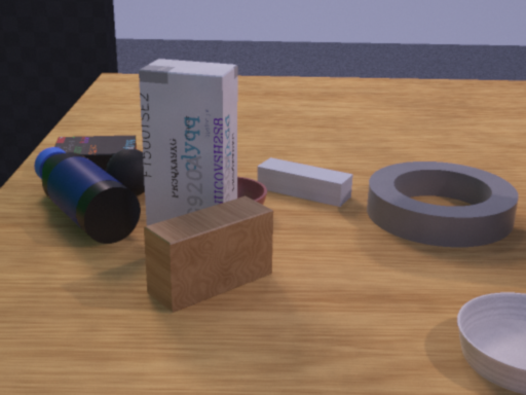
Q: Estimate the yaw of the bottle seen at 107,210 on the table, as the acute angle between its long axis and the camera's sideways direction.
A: 55 deg
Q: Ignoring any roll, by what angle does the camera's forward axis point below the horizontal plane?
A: 23 deg
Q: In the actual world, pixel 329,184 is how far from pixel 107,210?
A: 0.182 metres
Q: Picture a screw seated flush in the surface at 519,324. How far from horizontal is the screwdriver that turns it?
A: 88 deg
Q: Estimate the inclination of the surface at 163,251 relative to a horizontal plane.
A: 90 deg
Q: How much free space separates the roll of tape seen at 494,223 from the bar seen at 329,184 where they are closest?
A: 0.017 metres
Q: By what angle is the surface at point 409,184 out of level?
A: 90 deg
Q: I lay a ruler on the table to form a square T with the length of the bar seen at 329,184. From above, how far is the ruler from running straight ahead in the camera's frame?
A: 29 deg
